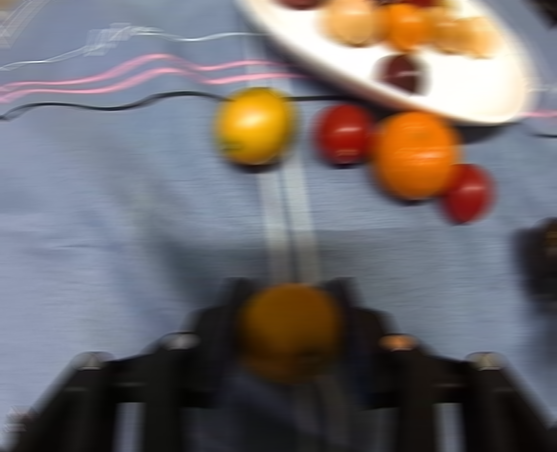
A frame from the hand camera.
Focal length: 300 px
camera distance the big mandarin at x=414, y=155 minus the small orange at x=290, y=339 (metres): 0.03
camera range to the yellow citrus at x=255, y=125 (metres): 0.13
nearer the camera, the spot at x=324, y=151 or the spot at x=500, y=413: spot at x=500, y=413
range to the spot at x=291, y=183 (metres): 0.15
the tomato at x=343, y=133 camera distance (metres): 0.14
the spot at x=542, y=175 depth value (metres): 0.16
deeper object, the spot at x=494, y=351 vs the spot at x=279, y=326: spot at x=494, y=351
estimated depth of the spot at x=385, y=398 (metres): 0.07
